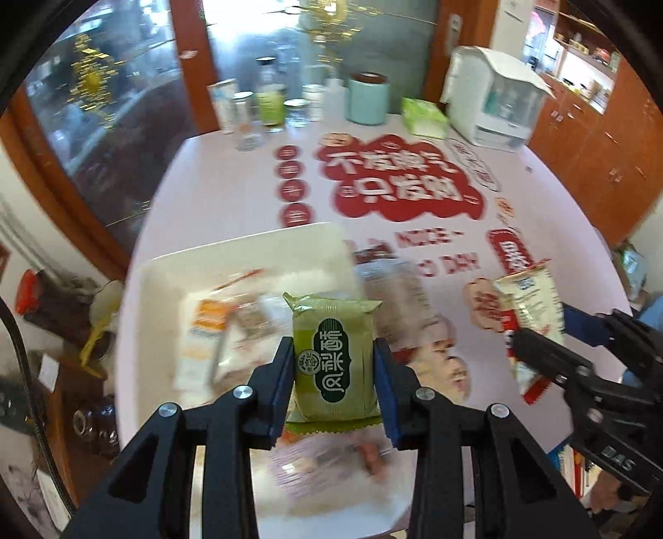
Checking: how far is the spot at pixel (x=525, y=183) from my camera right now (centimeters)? Estimated at 49.9 centimeters.
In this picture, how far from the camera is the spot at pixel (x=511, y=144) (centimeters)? About 55.2 centimeters.
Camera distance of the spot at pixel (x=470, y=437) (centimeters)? The spot at pixel (x=470, y=437) sits about 6.3 centimeters away.
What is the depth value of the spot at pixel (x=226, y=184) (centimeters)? It's about 45.0 centimeters away.
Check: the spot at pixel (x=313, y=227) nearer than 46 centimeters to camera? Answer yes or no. Yes
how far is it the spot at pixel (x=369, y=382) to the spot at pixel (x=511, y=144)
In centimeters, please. Best guess: 84.5 centimeters.
